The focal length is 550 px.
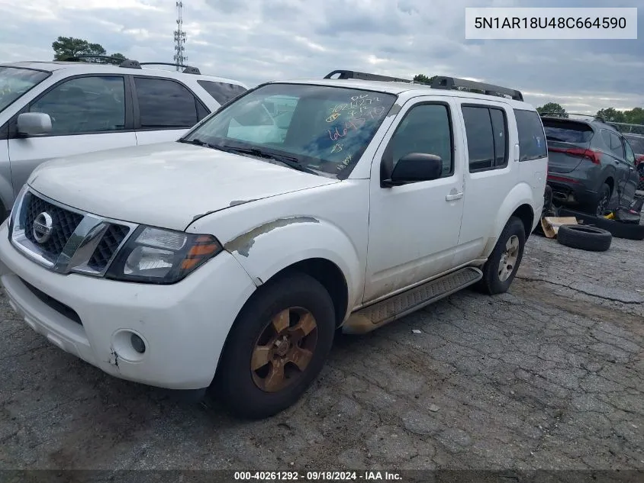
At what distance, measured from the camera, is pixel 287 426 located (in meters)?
2.96

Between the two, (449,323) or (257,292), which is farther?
(449,323)

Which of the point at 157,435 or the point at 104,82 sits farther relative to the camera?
the point at 104,82

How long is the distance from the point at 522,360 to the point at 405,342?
86cm

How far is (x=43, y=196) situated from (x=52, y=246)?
1.18 feet

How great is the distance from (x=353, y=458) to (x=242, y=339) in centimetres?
83

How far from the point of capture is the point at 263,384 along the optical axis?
9.48ft

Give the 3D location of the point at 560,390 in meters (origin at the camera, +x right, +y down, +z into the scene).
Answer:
(1.59, 0.99, 3.67)

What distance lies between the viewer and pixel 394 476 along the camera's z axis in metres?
2.68

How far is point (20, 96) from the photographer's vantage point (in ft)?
15.8

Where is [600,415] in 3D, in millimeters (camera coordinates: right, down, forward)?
(1715, 1072, 3401)

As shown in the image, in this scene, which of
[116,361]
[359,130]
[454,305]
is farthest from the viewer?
[454,305]

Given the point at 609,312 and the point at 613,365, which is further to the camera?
the point at 609,312

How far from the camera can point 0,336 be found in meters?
3.67

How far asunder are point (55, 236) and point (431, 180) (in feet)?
7.90

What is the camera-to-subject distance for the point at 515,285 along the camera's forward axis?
5911 mm

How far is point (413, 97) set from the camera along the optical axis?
3772 mm

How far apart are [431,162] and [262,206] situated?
46.2 inches

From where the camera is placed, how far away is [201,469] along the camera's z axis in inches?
102

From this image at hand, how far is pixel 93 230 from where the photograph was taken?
8.39 feet

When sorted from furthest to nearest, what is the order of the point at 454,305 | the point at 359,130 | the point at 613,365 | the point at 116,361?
the point at 454,305, the point at 613,365, the point at 359,130, the point at 116,361

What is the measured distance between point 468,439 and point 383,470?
592 millimetres

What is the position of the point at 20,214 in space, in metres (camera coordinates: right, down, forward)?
(-1.69, -0.15, 3.09)
